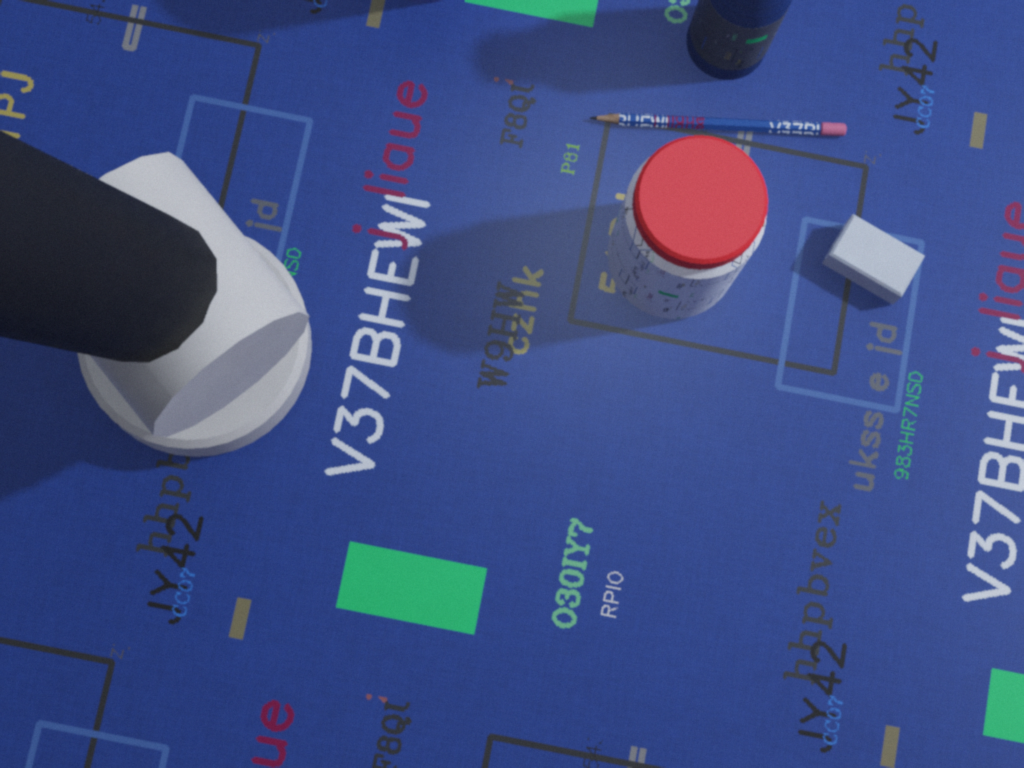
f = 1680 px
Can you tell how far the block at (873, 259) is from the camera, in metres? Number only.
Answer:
0.920
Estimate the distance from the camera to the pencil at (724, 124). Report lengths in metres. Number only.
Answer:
0.946
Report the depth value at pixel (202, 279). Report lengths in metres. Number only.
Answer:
0.739
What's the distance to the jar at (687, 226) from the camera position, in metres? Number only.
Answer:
0.824
